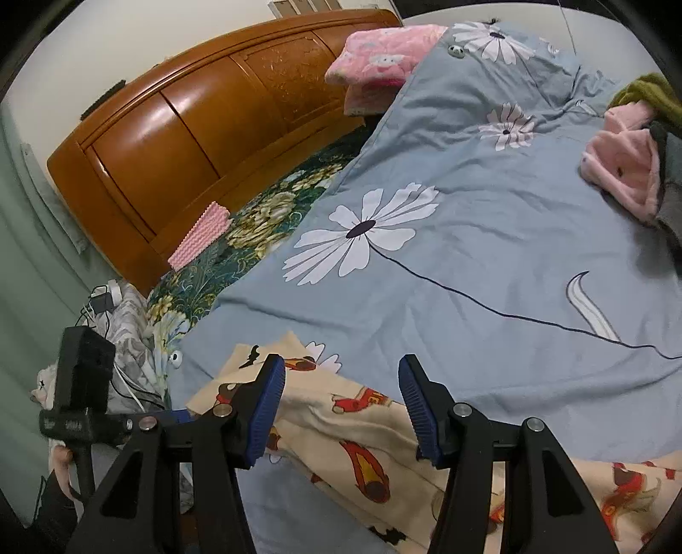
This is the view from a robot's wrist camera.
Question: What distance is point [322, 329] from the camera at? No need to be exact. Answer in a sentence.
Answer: The estimated depth of point [322, 329] from the camera is 28 cm.

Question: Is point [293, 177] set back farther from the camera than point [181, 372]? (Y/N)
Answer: Y

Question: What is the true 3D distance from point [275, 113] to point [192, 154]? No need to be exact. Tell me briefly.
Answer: Point [275, 113] and point [192, 154] sit about 31 cm from each other.

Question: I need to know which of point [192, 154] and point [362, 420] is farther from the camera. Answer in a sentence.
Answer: Of point [192, 154] and point [362, 420], the more distant from the viewpoint is point [192, 154].

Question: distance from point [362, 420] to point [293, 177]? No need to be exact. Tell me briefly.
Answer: Between point [362, 420] and point [293, 177], the distance is 76 cm.

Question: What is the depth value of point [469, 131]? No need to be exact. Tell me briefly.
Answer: Point [469, 131] lies at roughly 38 cm from the camera.

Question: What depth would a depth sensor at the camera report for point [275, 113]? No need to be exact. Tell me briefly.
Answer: The depth at point [275, 113] is 71 cm.

